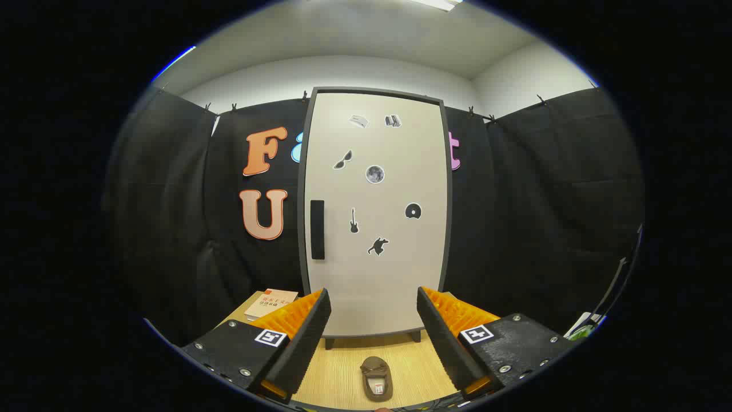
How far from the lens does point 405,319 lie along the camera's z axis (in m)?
0.46

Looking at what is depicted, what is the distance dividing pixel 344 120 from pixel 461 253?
3.424 ft

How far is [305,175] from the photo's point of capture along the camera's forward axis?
0.39 metres

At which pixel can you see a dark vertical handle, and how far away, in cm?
(317,229), 38.6 cm

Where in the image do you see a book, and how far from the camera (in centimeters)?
(270, 303), 62.8 centimeters

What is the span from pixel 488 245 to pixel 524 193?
0.46m

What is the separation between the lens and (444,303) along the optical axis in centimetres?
10.7

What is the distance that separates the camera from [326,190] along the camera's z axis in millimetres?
404

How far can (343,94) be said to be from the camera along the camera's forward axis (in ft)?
1.31

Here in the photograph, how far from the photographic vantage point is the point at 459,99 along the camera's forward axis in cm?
110.6

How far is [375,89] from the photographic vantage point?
0.41 m

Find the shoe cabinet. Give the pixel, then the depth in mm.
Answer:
(374, 274), 434 mm

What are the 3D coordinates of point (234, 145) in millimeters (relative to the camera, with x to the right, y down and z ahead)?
(-859, -489, 870)

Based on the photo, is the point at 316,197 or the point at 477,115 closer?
the point at 316,197

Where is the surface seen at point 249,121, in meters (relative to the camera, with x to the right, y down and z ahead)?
(-0.789, -0.683, 0.880)

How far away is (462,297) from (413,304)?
2.836ft

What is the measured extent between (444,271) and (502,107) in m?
1.42

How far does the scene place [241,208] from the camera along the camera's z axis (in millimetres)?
892

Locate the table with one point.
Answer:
[343,372]

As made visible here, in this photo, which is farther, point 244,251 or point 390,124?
point 244,251

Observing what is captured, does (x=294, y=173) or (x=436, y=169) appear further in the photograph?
(x=294, y=173)
